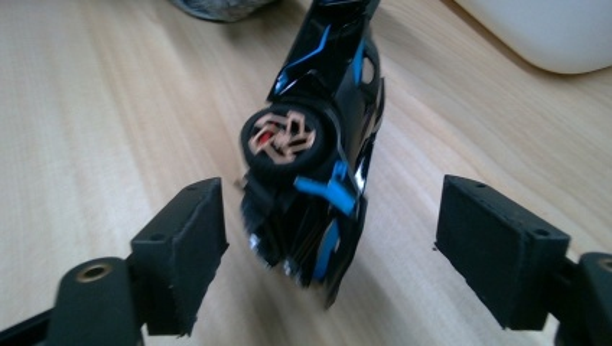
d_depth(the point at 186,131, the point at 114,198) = 2.2 centimetres.
